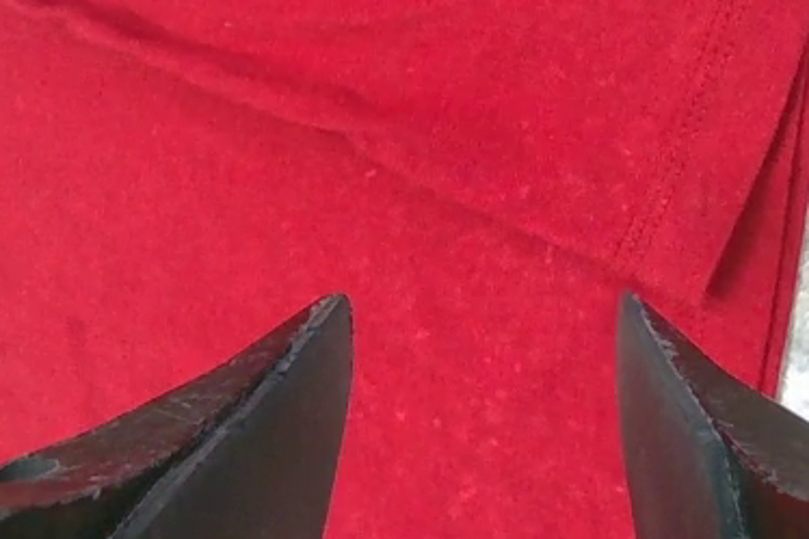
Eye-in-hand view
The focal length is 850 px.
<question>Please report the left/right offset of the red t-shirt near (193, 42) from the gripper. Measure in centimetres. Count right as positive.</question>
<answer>-10</answer>
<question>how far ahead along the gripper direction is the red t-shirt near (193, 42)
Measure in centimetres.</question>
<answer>14</answer>
